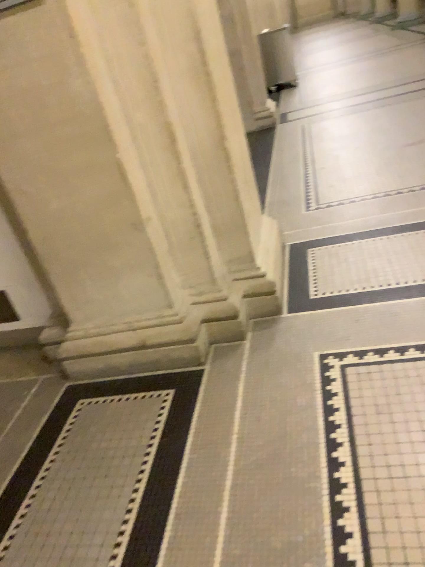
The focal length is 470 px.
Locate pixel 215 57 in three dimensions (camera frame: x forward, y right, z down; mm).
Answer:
(2092, 15, -982)

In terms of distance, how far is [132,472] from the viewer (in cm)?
174

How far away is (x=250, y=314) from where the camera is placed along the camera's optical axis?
241 cm

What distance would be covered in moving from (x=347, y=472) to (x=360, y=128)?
13.9ft

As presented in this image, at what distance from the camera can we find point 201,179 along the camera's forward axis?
2168mm

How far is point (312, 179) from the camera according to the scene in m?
4.03

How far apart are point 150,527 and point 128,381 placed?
2.63 ft

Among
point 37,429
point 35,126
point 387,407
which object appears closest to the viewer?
point 387,407

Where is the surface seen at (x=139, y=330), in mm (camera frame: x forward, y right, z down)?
(2213, -340, 249)

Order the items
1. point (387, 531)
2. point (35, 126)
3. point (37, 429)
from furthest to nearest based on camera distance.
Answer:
point (37, 429) → point (35, 126) → point (387, 531)

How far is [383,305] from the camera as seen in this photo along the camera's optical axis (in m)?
2.22

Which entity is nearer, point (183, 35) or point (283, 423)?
point (283, 423)

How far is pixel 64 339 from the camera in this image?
2.37 meters

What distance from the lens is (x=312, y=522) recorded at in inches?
55.0

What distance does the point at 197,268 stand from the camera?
2238 millimetres

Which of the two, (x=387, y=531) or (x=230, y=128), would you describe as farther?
(x=230, y=128)

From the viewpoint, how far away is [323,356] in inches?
80.1

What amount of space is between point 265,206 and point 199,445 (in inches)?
94.2

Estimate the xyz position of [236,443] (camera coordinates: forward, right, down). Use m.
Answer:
(1.74, 0.09, 0.62)

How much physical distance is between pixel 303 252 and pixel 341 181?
121cm

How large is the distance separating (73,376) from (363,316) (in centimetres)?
146

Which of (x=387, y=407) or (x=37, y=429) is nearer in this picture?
(x=387, y=407)

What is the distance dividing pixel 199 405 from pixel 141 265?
0.66 metres
